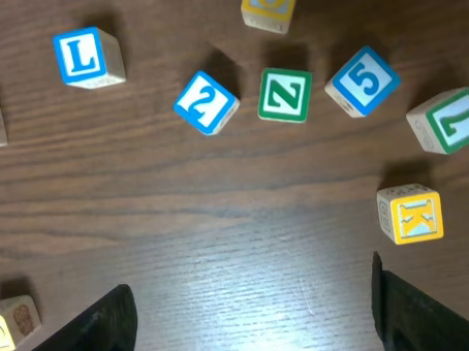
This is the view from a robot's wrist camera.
how much do we translate the arm in the plane at right angles to the fingers to target the plain yellow-faced cube at pixel column 8, row 321
[centimetres] Leave out the unit. Use signs: + is right and up.

(-17.8, -12.6)

how far forward must the claw go to be level with the plain yellow-faced cube at pixel column 8, row 321
[centimetres] Leave out the unit.

11.0

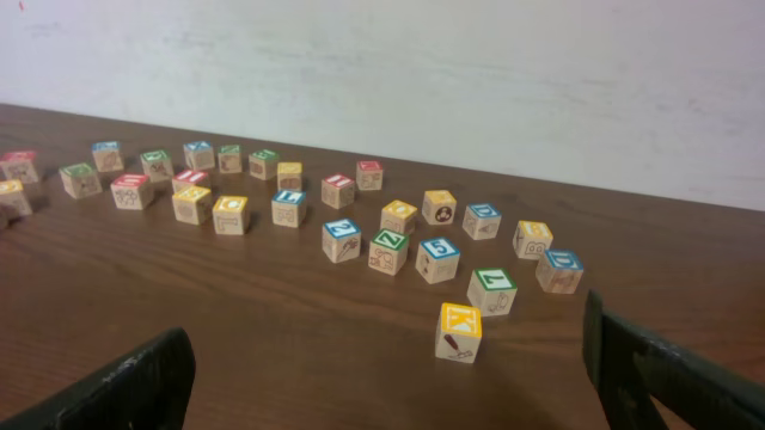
how far forward must the claw go to be level with the plain yellow-faced cube at pixel column 193, row 201
[centimetres] Leave out the unit.

30.5

